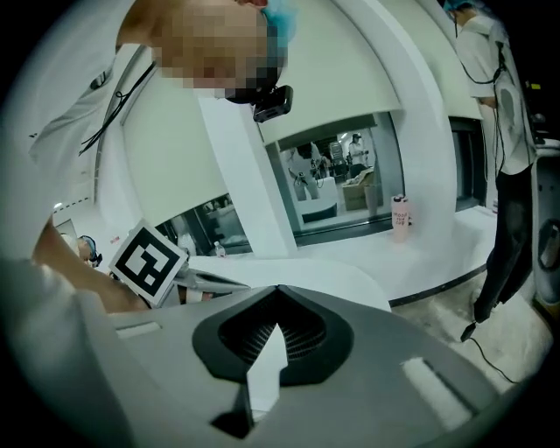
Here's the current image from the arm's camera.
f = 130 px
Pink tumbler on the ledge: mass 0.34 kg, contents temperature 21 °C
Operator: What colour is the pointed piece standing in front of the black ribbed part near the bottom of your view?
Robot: White
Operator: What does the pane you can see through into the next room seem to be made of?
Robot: Clear glass
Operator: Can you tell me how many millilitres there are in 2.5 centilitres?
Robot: There are 25 millilitres in 2.5 centilitres.
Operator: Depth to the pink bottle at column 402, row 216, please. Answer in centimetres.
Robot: 53.1 centimetres
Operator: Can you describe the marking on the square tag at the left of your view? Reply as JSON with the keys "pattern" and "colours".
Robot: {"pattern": "blocky square marker with a thick border", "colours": ["black", "white"]}
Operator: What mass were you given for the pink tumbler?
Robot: 0.34 kg
